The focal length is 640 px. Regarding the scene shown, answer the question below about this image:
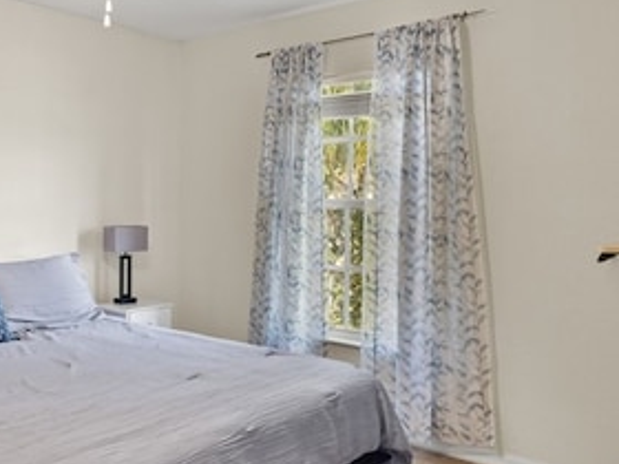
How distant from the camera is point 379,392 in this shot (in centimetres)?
268

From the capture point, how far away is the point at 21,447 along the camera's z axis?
163cm

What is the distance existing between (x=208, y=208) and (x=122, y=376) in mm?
2345

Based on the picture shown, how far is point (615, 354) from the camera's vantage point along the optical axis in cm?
335

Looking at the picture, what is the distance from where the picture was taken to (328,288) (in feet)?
13.8

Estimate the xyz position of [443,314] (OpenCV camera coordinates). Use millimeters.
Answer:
(650, 427, 3630)

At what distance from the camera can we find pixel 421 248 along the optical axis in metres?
3.64

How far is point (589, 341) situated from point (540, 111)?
1114 mm

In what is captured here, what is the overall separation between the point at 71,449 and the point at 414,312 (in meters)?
2.32

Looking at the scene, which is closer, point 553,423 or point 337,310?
point 553,423

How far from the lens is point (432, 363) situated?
3661 millimetres

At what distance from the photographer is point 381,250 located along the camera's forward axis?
379 centimetres

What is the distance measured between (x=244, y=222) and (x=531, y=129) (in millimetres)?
1841

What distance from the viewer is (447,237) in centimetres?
361

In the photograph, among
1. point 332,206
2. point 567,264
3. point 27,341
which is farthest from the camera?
point 332,206

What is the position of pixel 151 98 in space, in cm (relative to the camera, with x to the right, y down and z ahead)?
(-116, -98, 453)

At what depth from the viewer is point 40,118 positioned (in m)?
3.75

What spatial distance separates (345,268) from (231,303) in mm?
881

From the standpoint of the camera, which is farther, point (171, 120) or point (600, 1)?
point (171, 120)

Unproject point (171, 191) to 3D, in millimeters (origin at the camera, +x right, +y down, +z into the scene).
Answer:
(-1048, -308, 4706)

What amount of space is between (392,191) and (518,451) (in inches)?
56.9

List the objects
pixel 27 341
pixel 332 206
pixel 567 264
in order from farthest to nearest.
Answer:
pixel 332 206, pixel 567 264, pixel 27 341
